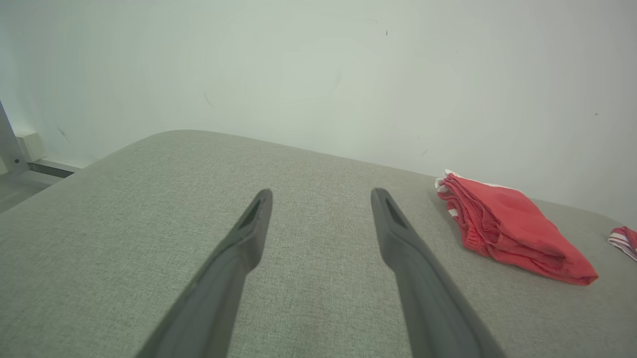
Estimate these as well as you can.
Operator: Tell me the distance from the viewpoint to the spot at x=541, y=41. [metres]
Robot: About 0.501 m.
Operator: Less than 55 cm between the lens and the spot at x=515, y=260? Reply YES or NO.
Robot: YES
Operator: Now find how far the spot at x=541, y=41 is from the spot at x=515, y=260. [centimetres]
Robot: Best guess: 54.0 cm.
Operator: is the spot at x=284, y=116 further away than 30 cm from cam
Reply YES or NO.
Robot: YES
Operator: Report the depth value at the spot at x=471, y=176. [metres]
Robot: About 0.669 m from the camera.
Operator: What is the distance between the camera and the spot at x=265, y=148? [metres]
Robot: That's 0.455 m.
